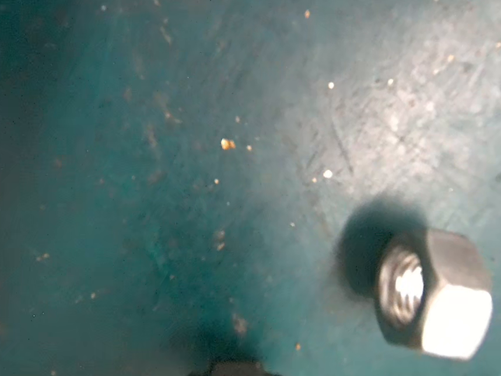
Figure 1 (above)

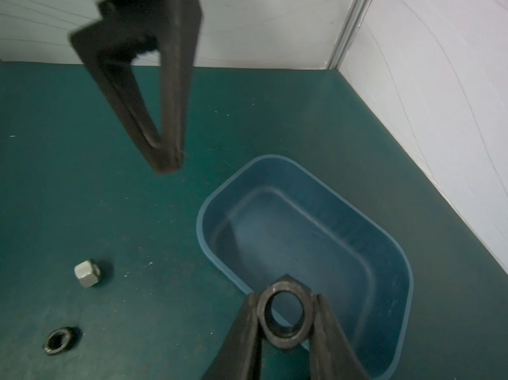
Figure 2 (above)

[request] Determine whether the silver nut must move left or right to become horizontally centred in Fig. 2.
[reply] Right.
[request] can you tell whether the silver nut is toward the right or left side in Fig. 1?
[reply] Right.
